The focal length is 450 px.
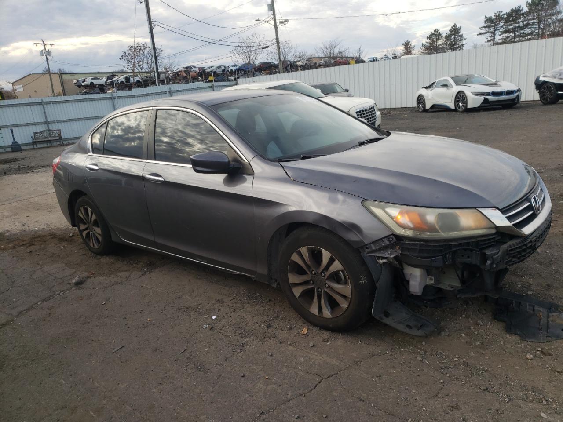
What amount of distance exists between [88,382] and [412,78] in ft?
76.4

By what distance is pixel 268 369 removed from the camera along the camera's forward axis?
9.27 ft

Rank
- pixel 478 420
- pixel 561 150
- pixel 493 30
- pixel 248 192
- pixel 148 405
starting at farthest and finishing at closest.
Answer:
pixel 493 30 > pixel 561 150 > pixel 248 192 > pixel 148 405 > pixel 478 420

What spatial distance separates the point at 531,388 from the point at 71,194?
4.70 m

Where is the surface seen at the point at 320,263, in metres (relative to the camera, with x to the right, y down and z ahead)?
(0.26, 0.35, 3.00)

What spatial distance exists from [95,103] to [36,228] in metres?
21.3

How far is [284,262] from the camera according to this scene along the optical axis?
10.4ft

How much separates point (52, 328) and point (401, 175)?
3.03 metres

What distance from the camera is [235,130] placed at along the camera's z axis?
3.53m

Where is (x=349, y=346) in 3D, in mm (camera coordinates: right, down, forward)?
(447, 895, 2957)

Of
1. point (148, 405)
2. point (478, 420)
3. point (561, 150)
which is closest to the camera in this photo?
point (478, 420)

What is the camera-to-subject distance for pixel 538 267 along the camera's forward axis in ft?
12.2

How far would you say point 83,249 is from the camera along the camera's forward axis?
18.1 ft

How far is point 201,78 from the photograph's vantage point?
48.8 metres

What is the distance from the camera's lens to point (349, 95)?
575 inches

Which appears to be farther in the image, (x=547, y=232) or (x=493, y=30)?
(x=493, y=30)

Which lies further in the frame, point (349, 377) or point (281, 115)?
point (281, 115)

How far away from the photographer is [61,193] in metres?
5.22

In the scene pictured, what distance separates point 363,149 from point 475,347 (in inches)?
64.6

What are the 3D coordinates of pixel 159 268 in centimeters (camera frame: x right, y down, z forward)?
(-127, 60, 468)

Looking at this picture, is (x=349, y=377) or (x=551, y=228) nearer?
(x=349, y=377)

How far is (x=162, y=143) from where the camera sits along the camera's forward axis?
3.99 metres

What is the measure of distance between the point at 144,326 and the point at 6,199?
23.8 feet
